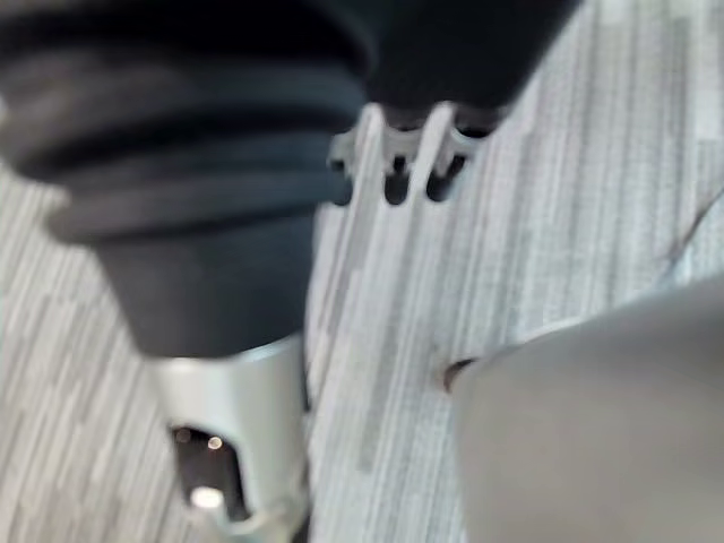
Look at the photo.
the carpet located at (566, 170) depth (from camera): 59 cm
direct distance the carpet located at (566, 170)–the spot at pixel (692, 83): 24 cm
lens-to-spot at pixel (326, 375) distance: 66 cm
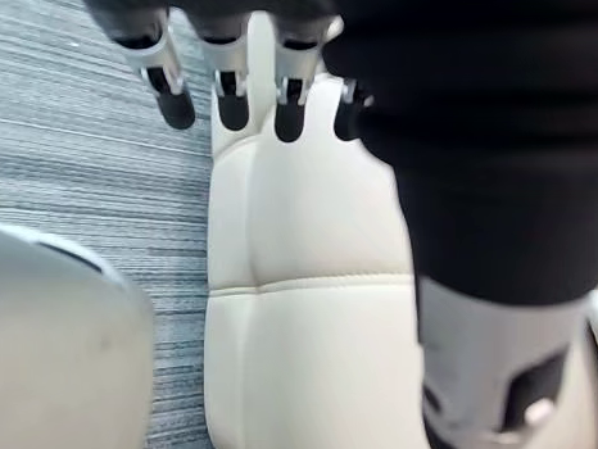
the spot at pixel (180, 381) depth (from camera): 58 cm
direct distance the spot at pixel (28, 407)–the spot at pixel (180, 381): 45 cm
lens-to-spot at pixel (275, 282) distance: 35 cm
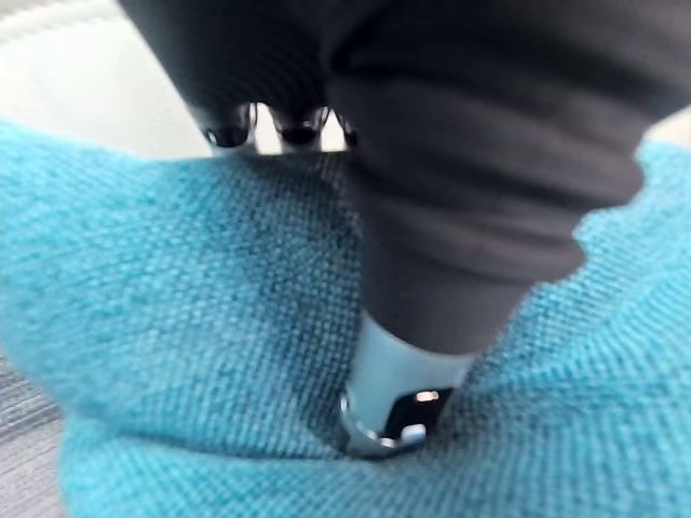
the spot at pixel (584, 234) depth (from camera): 10 cm
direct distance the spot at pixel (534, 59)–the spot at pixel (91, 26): 15 cm
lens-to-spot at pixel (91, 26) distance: 12 cm
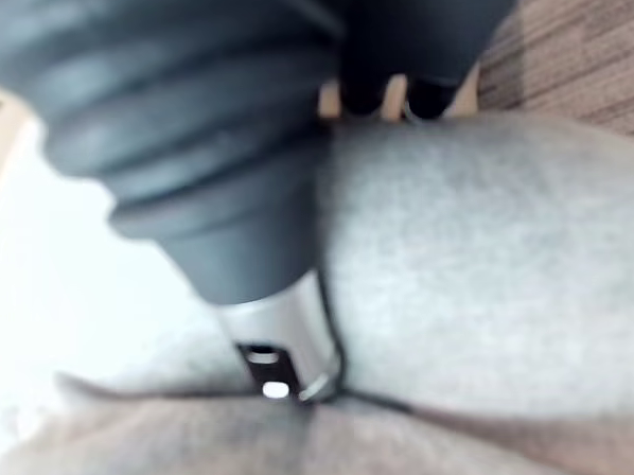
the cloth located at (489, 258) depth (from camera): 7 cm
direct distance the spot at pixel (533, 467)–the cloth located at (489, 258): 5 cm
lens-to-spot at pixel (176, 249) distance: 7 cm
